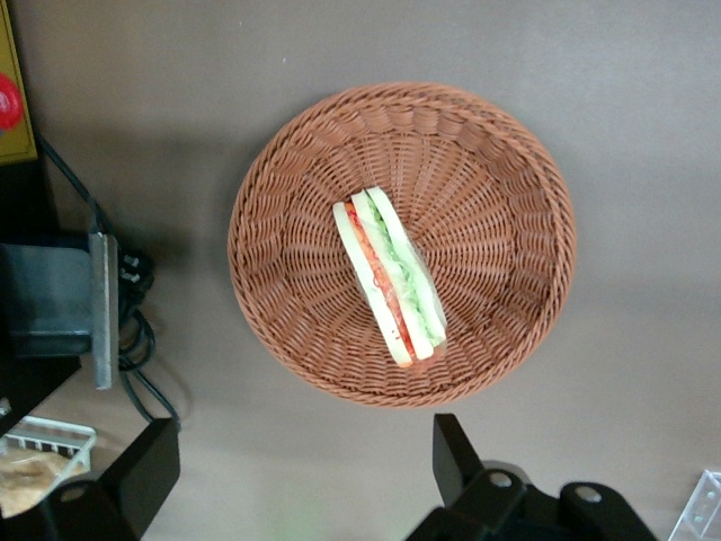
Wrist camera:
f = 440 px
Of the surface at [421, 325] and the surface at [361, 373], the surface at [361, 373] is lower.
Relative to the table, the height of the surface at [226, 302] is 0.0 cm.
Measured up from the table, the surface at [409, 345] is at 11.9 cm.
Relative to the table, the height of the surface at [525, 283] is 2.9 cm.
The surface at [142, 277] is 2.3 cm above the table.
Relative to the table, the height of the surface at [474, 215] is 1.6 cm.
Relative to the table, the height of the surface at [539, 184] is 5.2 cm.
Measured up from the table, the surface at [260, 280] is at 3.9 cm.
